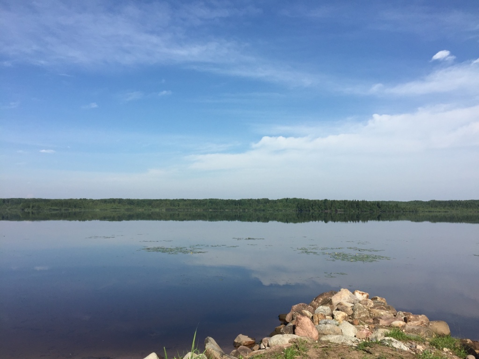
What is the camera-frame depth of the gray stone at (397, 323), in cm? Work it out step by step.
Edges: (391, 322), (405, 324)
Physical span across the line of sight ≈ 32.2 cm
Span in pixels = sqrt((405 - 391)^2 + (324 - 322)^2) = 14 px
Focal length ≈ 330 px
Distance = focal length * physical span / span in pixels = 330 * 32.2 / 14 = 759.0 cm
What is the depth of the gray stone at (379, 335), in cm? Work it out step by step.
Edges: (384, 328), (372, 341)
Physical span across the line of sight ≈ 34.7 cm
Span in pixels = sqrt((384 - 372)^2 + (341 - 328)^2) = 18 px
Distance = focal length * physical span / span in pixels = 330 * 34.7 / 18 = 636.2 cm
